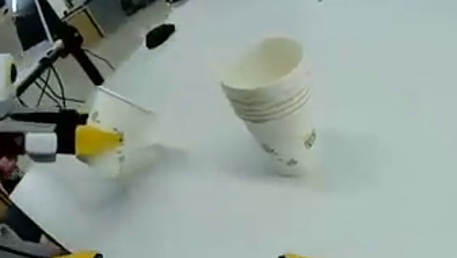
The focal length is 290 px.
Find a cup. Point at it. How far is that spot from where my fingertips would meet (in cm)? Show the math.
Where the fingertips would meet: pixel (211, 231), depth ~ 12.8 cm
Cup: pixel (289, 131), depth ~ 22.1 cm
Forward = object depth - fingertip depth = 22.1 - 12.8 = 9.3 cm
Right of the fingertips ~ 7.1 cm
Down from the fingertips ~ -4.3 cm
Total distance = sqrt(forward**2 + right**2 + down**2) = sqrt(9.3**2 + 7.1**2 + (-4.3)**2) = 12.5 cm
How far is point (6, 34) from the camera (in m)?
4.904
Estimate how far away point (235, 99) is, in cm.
22.0
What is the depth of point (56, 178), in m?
0.464
